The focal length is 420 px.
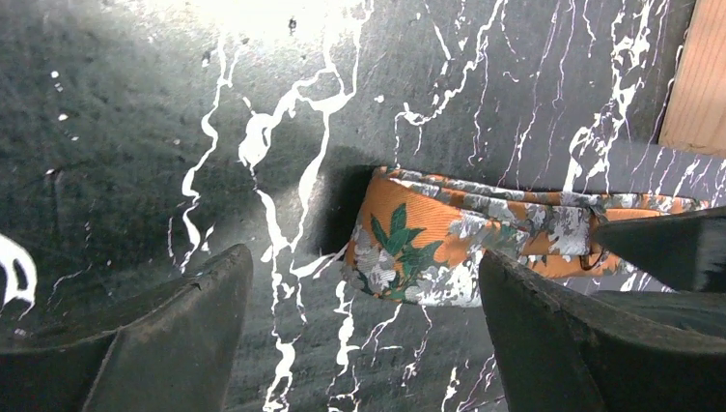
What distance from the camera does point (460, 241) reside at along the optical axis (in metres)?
0.177

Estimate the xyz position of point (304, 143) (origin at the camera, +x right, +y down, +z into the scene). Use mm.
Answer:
(-24, -26, 172)

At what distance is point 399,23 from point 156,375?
0.156m

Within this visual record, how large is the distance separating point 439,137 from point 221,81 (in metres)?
0.108

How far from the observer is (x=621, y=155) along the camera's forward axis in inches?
12.10

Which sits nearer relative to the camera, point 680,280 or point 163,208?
point 163,208

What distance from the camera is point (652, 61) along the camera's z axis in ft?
0.950

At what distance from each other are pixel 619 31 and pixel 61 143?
0.985ft

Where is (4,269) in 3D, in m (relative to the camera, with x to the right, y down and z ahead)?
(-0.113, 0.020, 0.132)

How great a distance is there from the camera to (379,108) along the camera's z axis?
0.185m

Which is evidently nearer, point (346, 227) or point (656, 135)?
point (346, 227)

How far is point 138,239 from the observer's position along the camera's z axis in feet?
0.493

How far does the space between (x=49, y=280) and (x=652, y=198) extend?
410 mm

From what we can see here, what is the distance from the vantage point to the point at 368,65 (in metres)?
0.175

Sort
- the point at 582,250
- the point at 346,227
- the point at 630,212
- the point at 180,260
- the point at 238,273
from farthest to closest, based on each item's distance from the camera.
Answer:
1. the point at 630,212
2. the point at 582,250
3. the point at 346,227
4. the point at 180,260
5. the point at 238,273

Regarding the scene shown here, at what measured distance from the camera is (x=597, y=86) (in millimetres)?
264

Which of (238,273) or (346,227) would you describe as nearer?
(238,273)

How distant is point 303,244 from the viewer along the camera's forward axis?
0.187 meters

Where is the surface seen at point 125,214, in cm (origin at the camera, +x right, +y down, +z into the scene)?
(-8.2, 0.3, 14.6)

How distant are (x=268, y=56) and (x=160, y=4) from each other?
0.124ft

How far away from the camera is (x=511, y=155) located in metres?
0.242

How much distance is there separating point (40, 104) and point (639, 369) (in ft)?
0.524

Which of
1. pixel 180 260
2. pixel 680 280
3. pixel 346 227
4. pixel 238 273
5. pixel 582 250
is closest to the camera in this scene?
pixel 238 273
